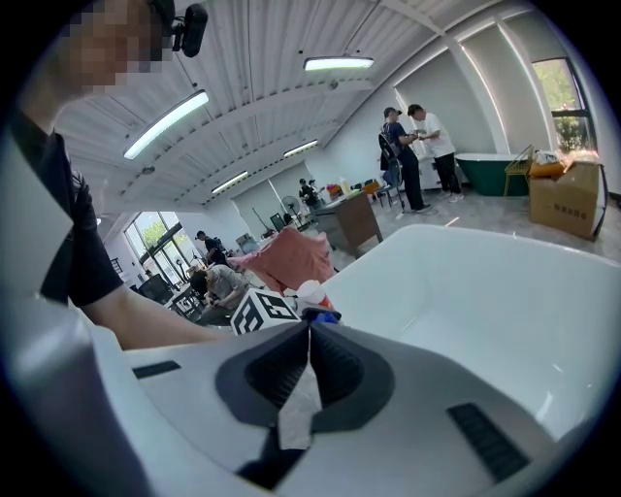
Of the pair the spot at pixel (252, 141) and the spot at pixel (225, 234), the one farther out is the spot at pixel (225, 234).
The camera sees the spot at pixel (328, 219) at a depth of 1.9 m.
Along the camera's viewing axis, the spot at pixel (271, 115) is 2.4 m out.
The spot at pixel (235, 161) lies at roughly 3.4 m from the camera.
